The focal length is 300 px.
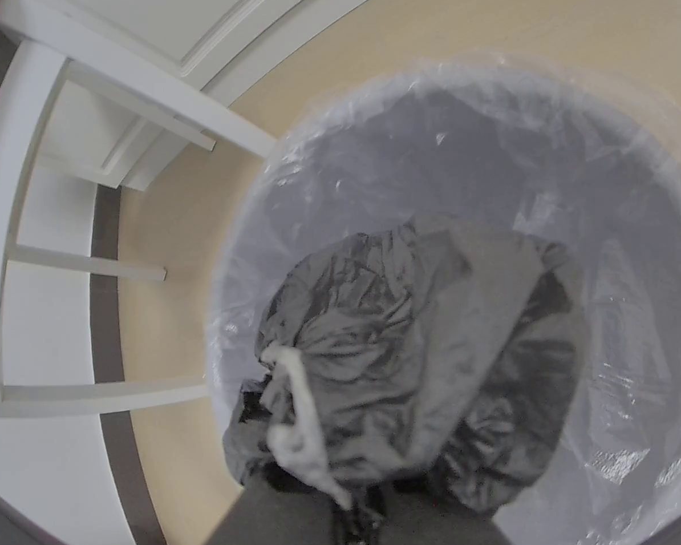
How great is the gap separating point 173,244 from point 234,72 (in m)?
0.416

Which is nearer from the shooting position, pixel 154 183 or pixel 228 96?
pixel 228 96

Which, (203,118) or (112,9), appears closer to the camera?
(203,118)

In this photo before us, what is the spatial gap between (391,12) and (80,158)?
0.793 m

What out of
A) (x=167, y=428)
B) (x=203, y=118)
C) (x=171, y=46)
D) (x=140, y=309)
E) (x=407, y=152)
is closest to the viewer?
(x=407, y=152)

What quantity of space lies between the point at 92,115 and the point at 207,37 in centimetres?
32.3

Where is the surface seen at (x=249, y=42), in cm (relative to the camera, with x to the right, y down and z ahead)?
(-17.7, -42.4, 44.0)

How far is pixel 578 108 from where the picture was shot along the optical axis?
0.077m

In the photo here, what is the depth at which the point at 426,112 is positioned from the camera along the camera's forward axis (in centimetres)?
11.6

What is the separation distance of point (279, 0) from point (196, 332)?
64.6cm

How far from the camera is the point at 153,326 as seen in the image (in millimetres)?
674

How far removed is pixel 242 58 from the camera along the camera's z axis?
47.7 cm

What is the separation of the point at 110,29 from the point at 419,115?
57.6cm

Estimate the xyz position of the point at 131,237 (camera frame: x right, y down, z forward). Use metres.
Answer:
(-0.650, -0.090, 0.804)

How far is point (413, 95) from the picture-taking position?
11.0cm

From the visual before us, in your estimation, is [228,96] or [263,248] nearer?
[263,248]

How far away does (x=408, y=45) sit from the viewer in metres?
0.370

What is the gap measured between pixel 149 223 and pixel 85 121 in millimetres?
327

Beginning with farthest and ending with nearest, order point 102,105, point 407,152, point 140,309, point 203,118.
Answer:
point 140,309 > point 102,105 > point 203,118 > point 407,152

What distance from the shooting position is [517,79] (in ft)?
0.282

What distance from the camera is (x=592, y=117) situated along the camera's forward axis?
75 mm

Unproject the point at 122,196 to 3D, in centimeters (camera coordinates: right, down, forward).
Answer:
(-79.3, -24.6, 90.0)

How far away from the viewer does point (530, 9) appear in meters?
0.267
